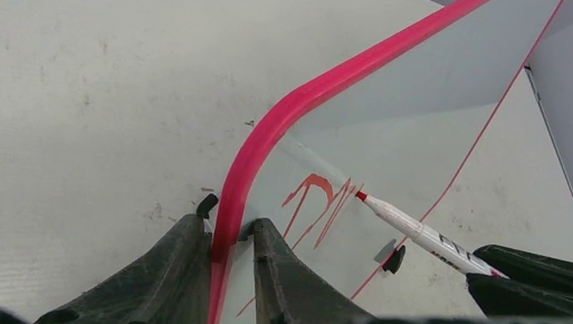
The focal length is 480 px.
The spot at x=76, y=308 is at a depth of 7.4 cm.
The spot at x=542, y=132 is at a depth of 88.1 cm.
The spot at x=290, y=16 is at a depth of 58.3 cm.
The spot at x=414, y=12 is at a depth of 77.0 cm.
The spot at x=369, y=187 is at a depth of 23.7 cm.
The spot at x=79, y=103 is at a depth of 37.8 cm.
